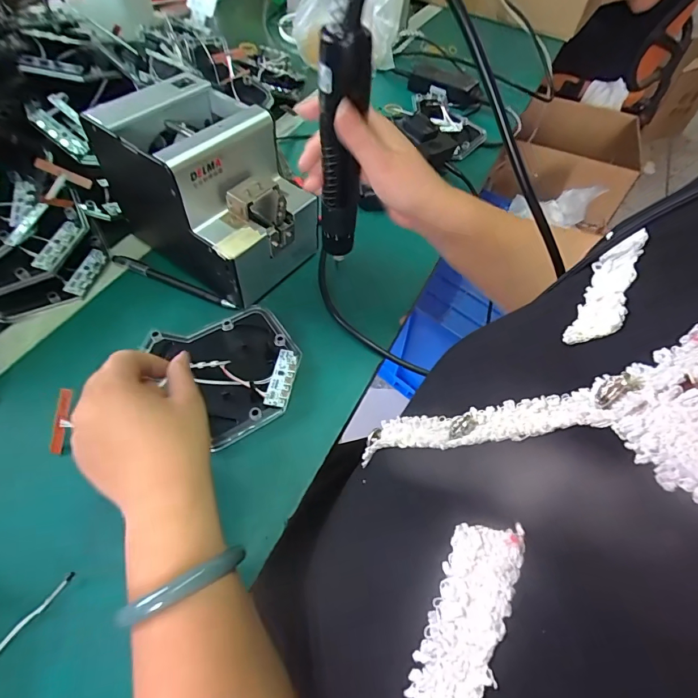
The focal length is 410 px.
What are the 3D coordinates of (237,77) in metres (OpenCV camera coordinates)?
(-0.162, -0.393, 0.595)

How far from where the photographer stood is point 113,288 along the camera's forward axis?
45.5 cm

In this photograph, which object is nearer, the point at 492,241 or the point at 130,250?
the point at 492,241

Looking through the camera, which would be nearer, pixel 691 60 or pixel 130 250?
pixel 130 250

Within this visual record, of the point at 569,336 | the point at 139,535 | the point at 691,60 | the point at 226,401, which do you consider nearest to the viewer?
the point at 569,336

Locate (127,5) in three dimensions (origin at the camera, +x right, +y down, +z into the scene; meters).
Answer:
(-0.449, -0.695, 0.831)

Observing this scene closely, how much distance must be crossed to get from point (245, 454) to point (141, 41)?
61.2 cm

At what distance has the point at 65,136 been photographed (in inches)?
20.17

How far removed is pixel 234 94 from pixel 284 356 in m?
0.454

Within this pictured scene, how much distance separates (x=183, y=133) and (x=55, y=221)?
0.168m

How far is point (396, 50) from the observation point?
83.3cm

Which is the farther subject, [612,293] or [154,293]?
[154,293]

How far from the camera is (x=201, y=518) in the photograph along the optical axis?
23.9 centimetres

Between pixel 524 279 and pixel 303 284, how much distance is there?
9.12 inches

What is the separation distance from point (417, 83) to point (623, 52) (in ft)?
4.097

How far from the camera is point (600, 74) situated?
1520mm

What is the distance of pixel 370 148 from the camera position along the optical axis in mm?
321

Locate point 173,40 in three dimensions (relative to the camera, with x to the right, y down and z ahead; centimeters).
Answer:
(-27.2, -47.8, 63.6)

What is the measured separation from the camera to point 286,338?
1.347 ft

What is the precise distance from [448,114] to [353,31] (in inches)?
18.55

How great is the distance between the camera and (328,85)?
11.70 inches

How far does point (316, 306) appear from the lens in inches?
17.69

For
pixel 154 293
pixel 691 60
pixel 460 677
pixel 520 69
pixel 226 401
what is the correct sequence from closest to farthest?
pixel 460 677 → pixel 226 401 → pixel 154 293 → pixel 520 69 → pixel 691 60
